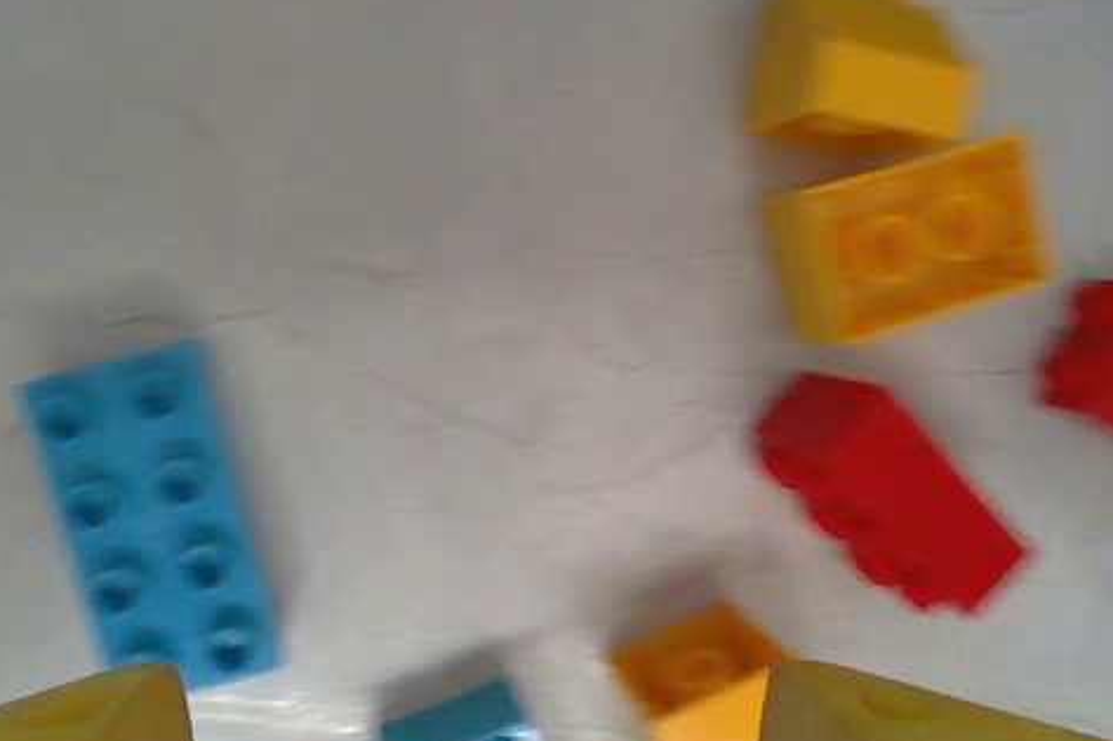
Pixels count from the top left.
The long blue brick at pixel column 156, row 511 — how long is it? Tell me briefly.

Physically, the long blue brick at pixel column 156, row 511 is about 2.4 in in length.

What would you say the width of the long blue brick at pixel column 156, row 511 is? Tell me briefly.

For the long blue brick at pixel column 156, row 511, the width is 1.2 in.

